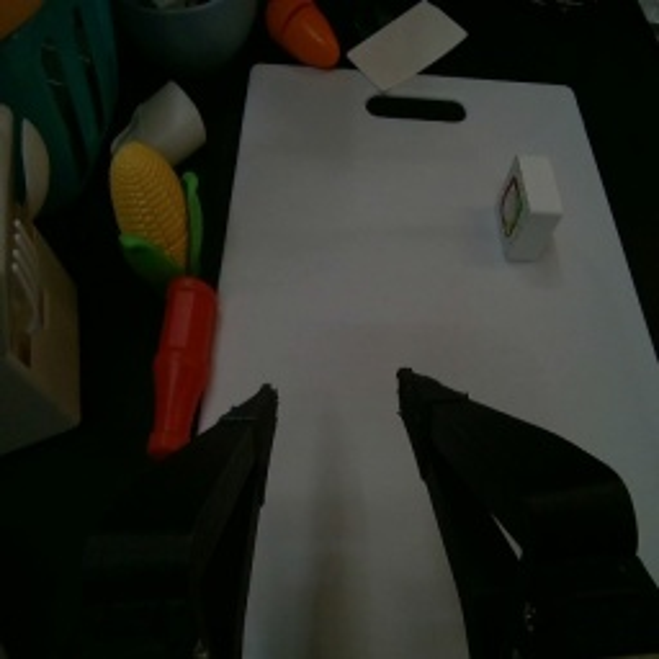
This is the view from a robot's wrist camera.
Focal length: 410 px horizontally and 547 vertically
Query: Find the white cutting board and give the pixel.
Result: x=387, y=287
